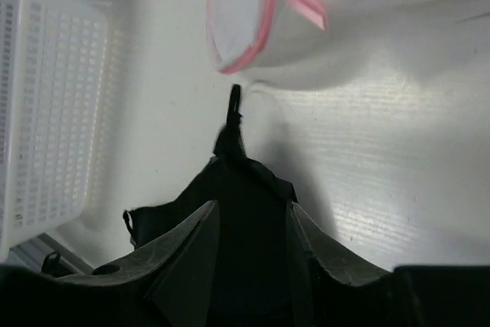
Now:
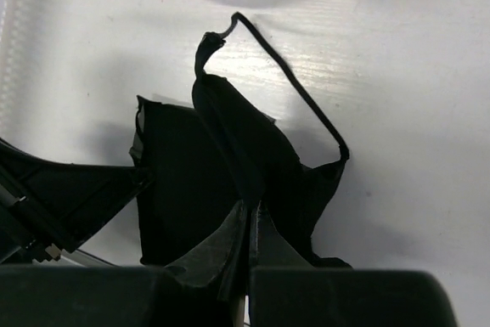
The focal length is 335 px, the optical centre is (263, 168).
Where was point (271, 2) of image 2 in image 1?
[313, 84]
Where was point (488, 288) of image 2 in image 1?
out of view
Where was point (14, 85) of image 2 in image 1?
[103, 160]
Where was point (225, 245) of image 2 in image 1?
on the gripper
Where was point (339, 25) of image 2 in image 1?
[387, 107]
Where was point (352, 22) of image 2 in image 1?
[401, 103]
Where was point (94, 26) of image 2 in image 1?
[160, 110]
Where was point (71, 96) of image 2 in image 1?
[144, 172]
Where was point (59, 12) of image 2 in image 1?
[135, 98]
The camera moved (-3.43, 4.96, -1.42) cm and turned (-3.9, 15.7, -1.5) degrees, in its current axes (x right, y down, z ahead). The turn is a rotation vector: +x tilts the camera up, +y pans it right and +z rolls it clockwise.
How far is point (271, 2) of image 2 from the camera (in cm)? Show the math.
Same point in image 1: (313, 84)
Lens distortion: small
Corrected for the turn = (313, 84) rotated by (3.9, -15.7, 1.5) degrees = (223, 60)
Shift in y = 60 - 2 = 58 px
Pixels from centre = 60 - 168 = -108 px
Depth = (focal length · move down - pixels from centre · move ahead) / shift = (335 · 4.96 - (-108) · (-1.42)) / 58 = (1661.6 - 153.36) / 58 = 1508.24 / 58 = 26.0 cm
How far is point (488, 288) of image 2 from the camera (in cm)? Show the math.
Same point in image 1: out of view, so can't triangulate
Estimated depth ≈ 21.8 cm
